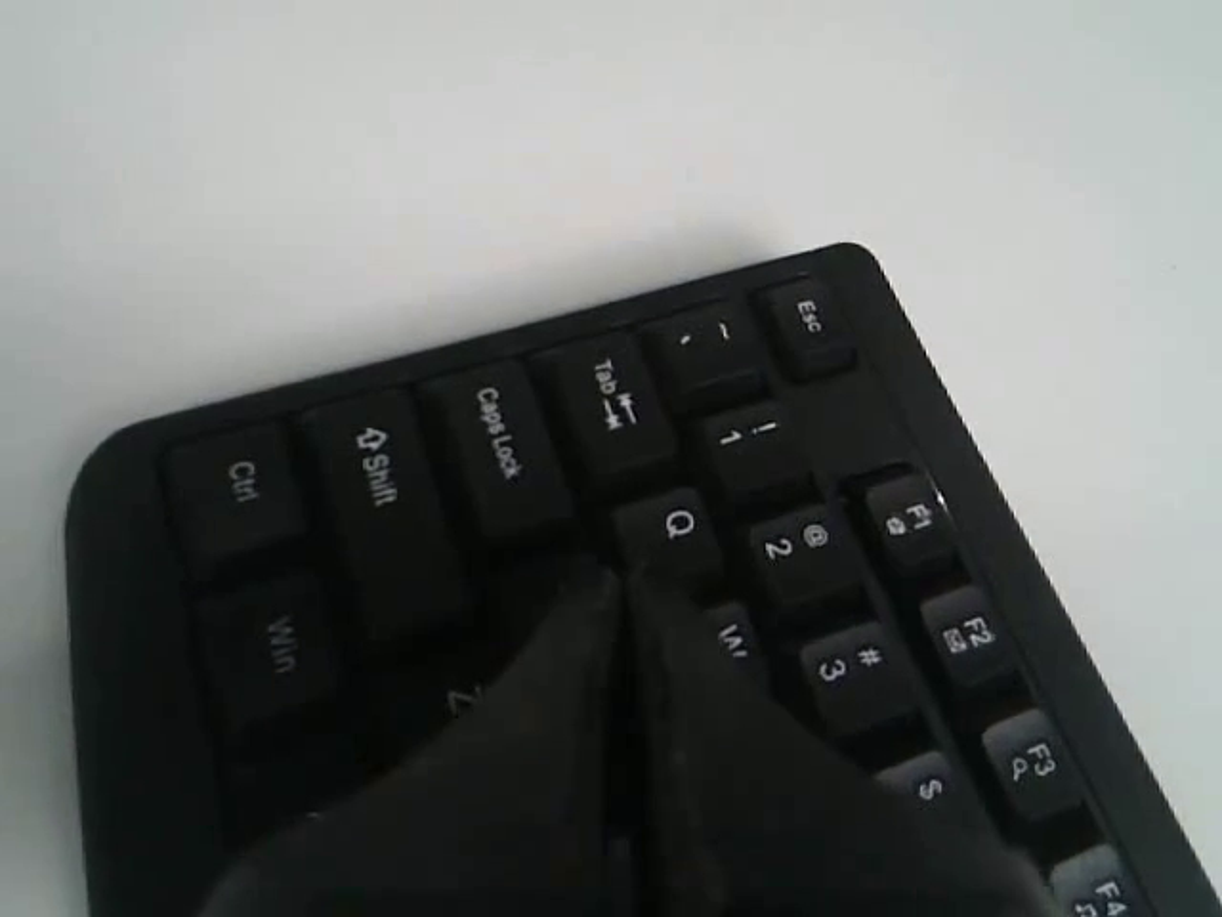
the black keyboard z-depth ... 13.2 cm
